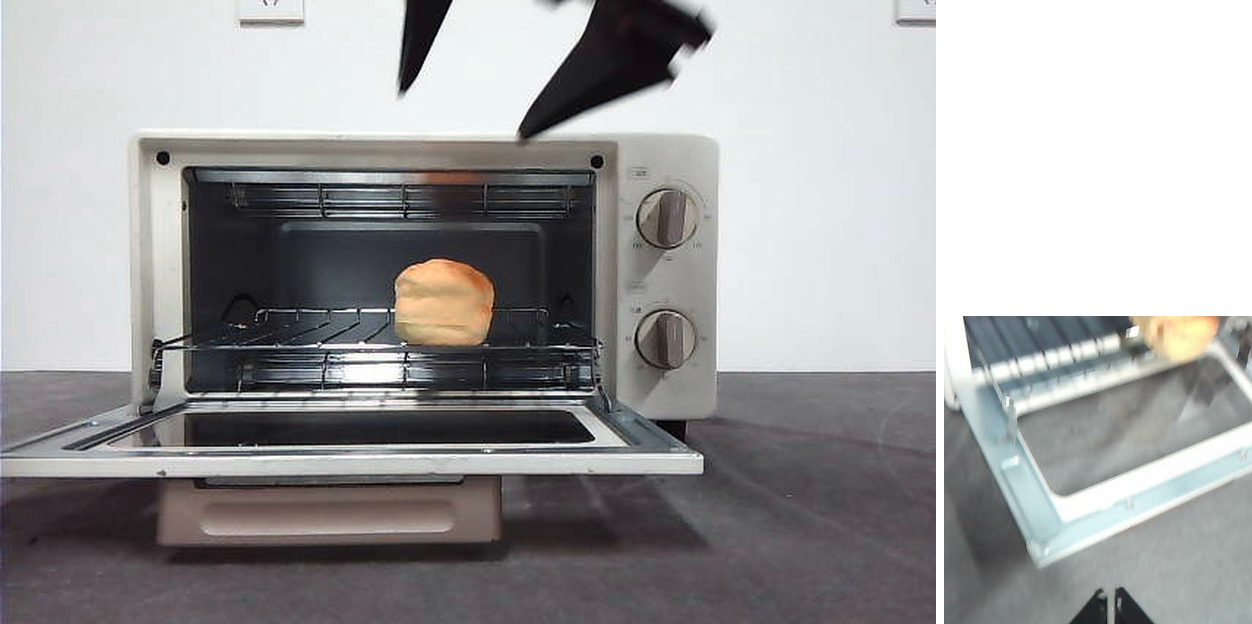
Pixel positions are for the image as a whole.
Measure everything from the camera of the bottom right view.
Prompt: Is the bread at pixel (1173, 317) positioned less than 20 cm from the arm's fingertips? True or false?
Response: False

